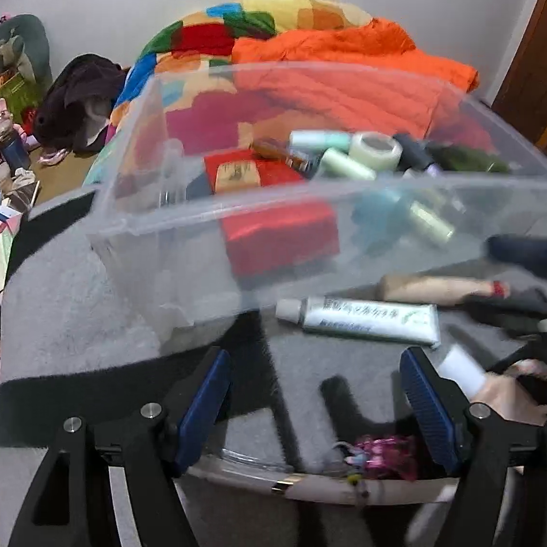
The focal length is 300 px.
If you pan a magnifier downward starting at the photo's top edge, which of the white ointment tube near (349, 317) or the red packet near (293, 234) does it pass over first?

the red packet

If rows were numbered upward starting from the bottom edge, which of the white ointment tube or the red packet near (293, 234) would be in a higher-numbered row?

the red packet

